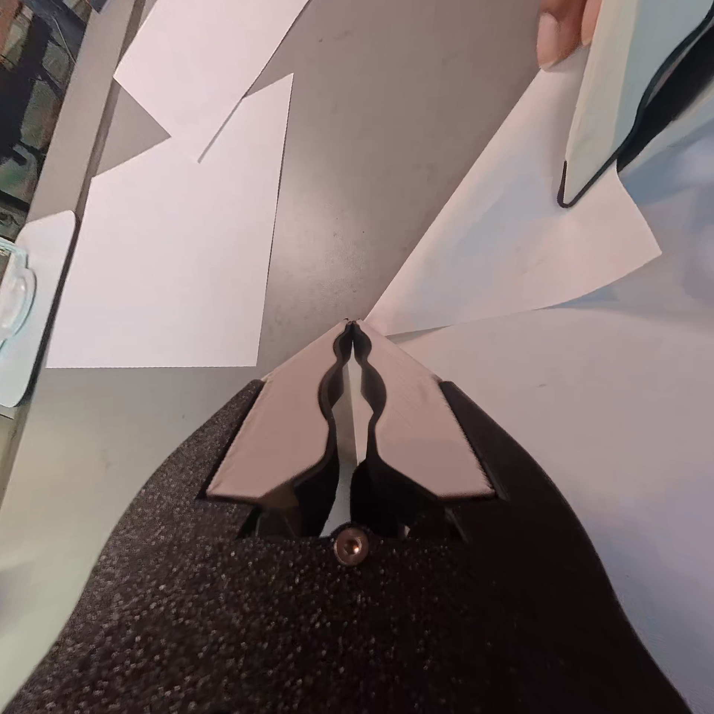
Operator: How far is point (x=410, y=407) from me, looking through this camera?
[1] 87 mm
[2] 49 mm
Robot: [1] 87 mm
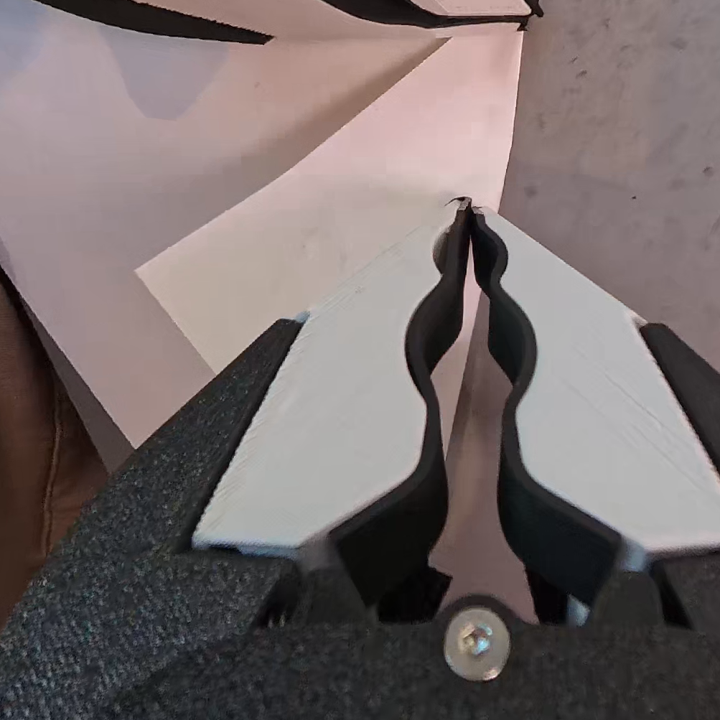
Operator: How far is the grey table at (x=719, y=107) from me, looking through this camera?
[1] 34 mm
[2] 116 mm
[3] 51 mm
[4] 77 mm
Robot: [2] 116 mm
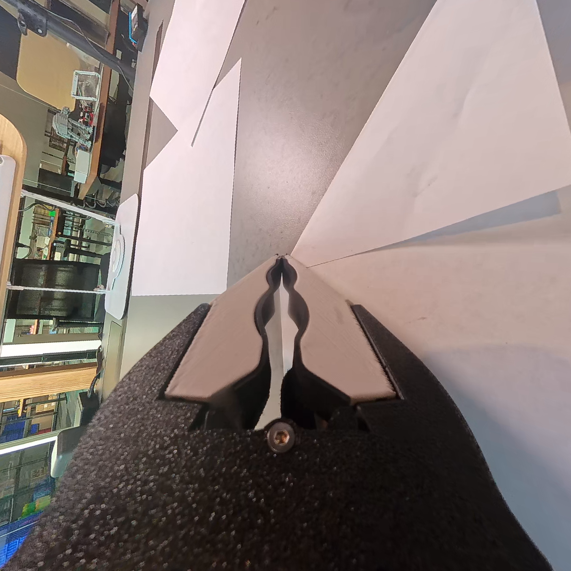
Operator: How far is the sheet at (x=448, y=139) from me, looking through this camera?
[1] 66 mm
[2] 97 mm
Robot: [2] 97 mm
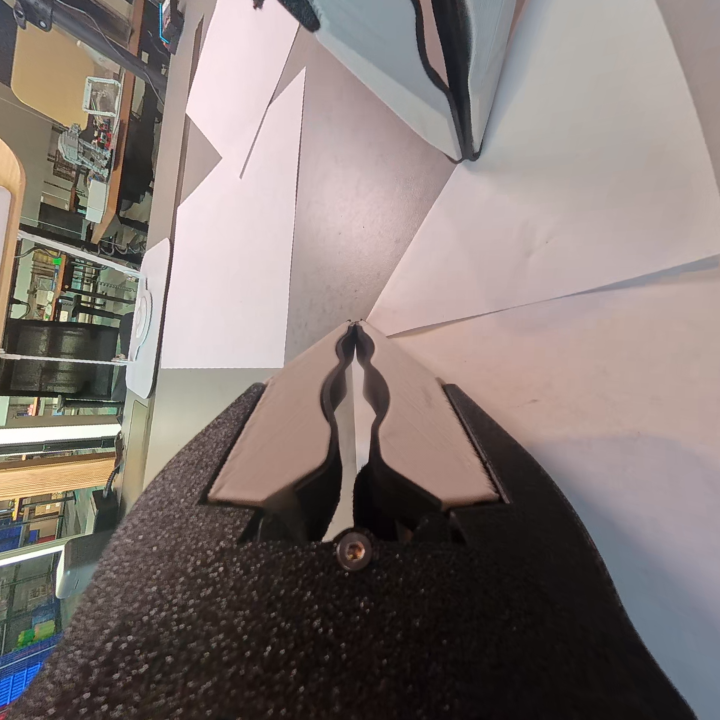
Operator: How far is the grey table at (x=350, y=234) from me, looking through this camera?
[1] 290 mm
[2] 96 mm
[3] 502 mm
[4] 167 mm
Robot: [4] 167 mm
